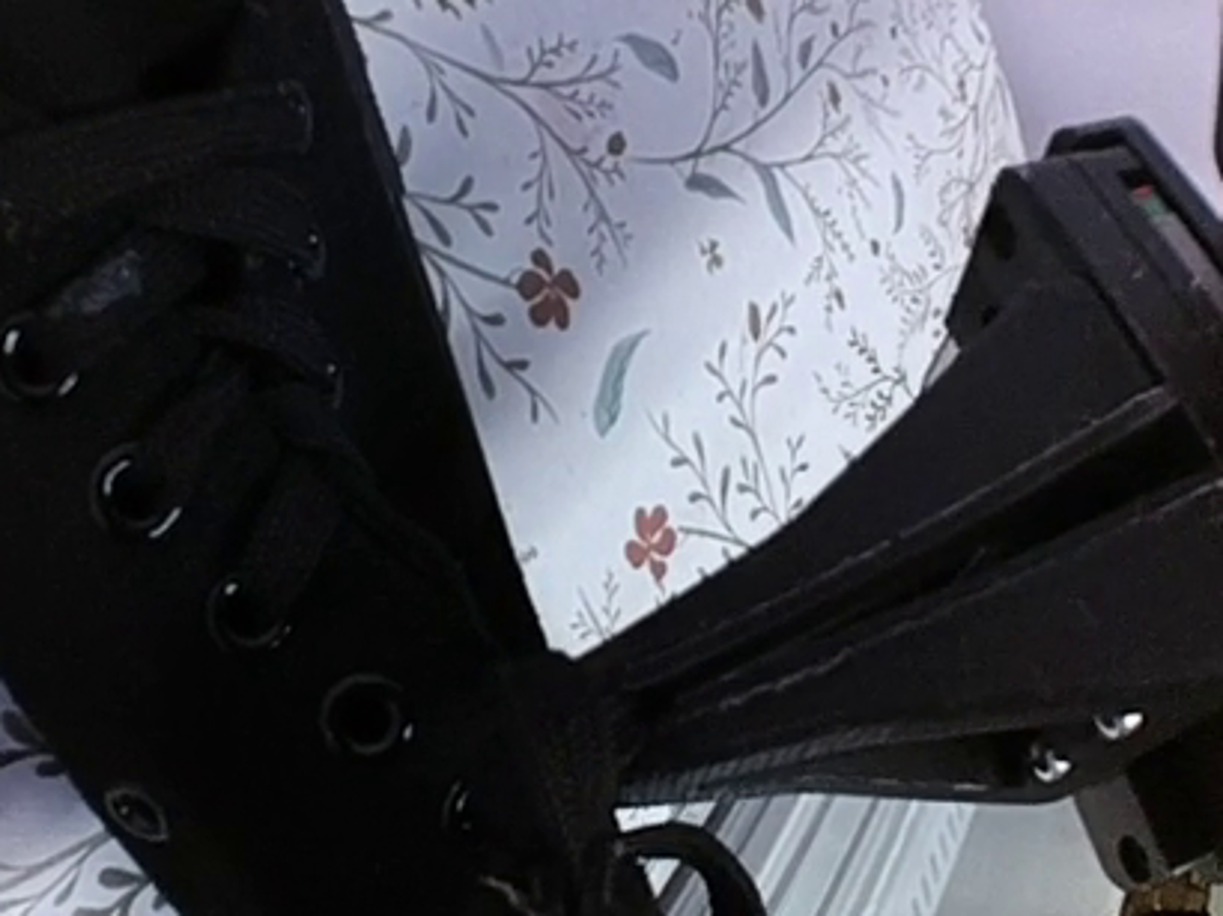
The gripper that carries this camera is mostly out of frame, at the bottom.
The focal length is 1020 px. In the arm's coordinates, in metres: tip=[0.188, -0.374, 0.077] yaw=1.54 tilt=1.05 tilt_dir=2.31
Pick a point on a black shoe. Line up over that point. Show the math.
Black shoe: pixel (79, 261)
Going straight down, the gripper lands at: (200, 789)
Error right in the image ≈ -0.043 m
Error up in the image ≈ 0.062 m
Image right, in the arm's axes = (cos(yaw), sin(yaw)) = (cos(1.54), sin(1.54)) = (0.031, 1.000)
Image up, in the arm's axes = (-sin(yaw), cos(yaw)) = (-1.000, 0.031)
Move = error right · image right + error up · image up = -0.043 · (0.031, 1.000) + 0.062 · (-1.000, 0.031) = (-0.063, -0.041) m
Goal = tip + move = (0.188, -0.374) + (-0.063, -0.041) = (0.125, -0.415) m
Length of the move = √((-0.063)² + (-0.041)²) = 0.075 m
Lined up to begin with (within 0.02 m)? 0.075 ≥ 0.02, so no
